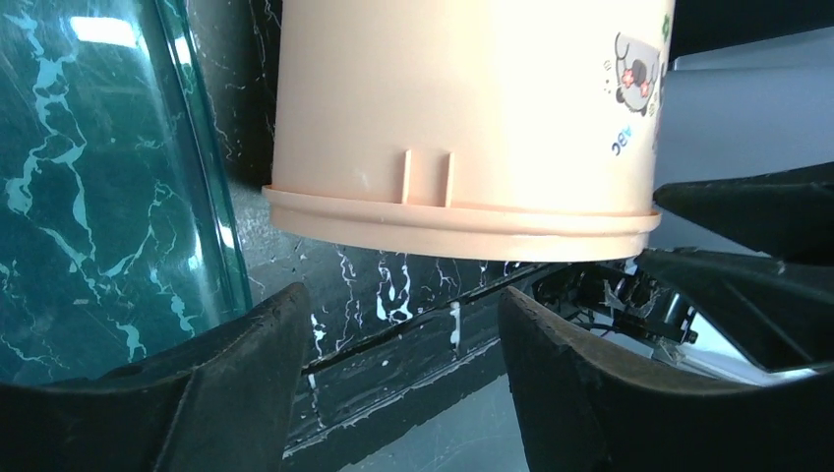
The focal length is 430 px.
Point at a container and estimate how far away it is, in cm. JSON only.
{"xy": [470, 107], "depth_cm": 16.2}
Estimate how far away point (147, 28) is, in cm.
25.8
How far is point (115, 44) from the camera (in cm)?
25.1
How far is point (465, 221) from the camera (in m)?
0.164
